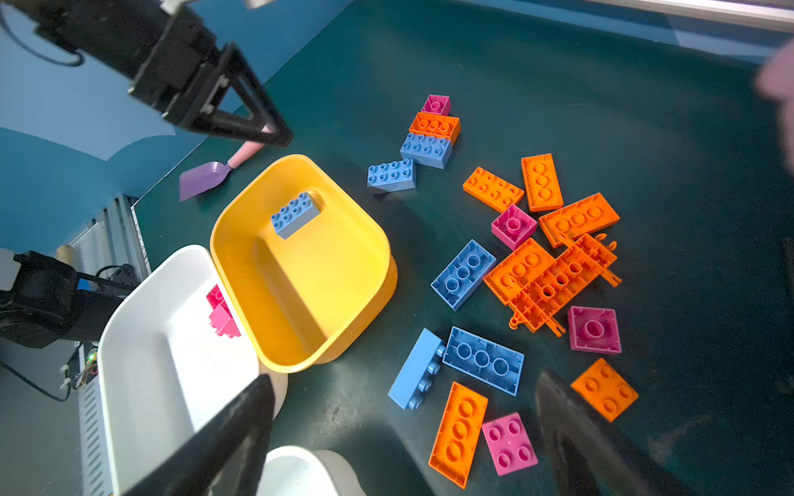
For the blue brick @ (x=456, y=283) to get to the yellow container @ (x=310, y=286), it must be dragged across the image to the left.
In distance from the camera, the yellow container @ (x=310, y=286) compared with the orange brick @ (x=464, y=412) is farther.
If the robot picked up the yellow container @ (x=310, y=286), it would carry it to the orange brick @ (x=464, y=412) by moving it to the right in the frame.
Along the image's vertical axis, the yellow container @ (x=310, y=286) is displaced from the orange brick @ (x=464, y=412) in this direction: up.
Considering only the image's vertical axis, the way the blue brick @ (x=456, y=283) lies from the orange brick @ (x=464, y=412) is up.
